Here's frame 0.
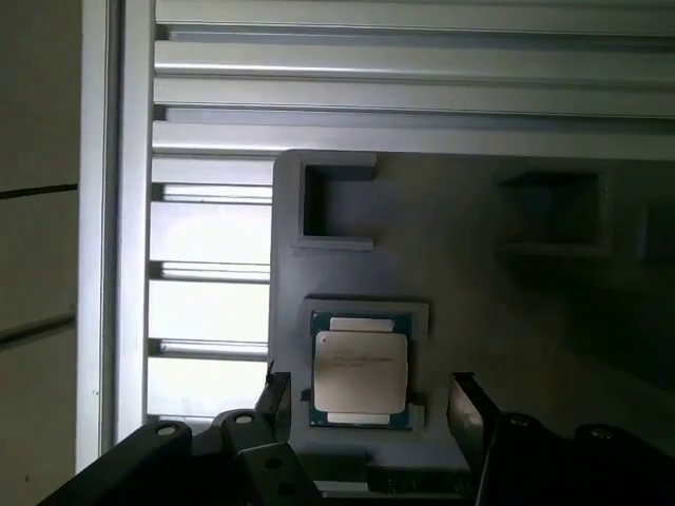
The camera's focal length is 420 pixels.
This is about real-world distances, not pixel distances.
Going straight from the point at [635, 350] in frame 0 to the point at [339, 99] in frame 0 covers 19 centimetres.
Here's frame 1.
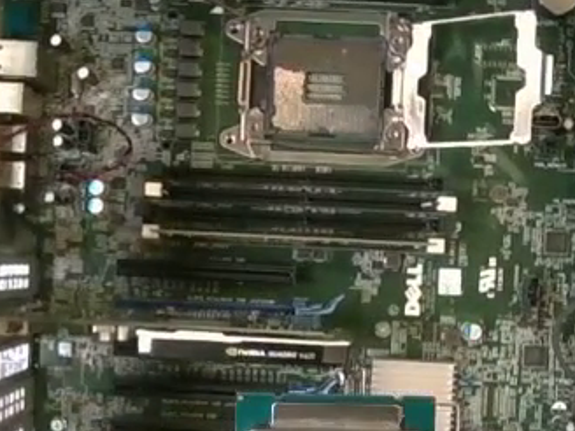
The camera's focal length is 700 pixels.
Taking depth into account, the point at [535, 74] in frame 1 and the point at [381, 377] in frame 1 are 16 centimetres apart.
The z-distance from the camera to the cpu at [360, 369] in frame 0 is 19 centimetres.
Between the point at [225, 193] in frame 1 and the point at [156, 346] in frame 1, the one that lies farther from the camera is the point at [225, 193] in frame 1.
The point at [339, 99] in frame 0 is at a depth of 21 centimetres.
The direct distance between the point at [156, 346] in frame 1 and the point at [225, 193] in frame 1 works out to 10 centimetres.
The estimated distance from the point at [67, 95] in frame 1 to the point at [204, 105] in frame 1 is 7 centimetres.
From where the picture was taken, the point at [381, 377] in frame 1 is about 34 centimetres away.
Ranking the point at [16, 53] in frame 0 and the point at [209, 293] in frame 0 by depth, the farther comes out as the point at [16, 53] in frame 0.
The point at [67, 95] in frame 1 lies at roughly 36 centimetres from the camera.
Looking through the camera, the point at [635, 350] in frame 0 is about 20 centimetres away.
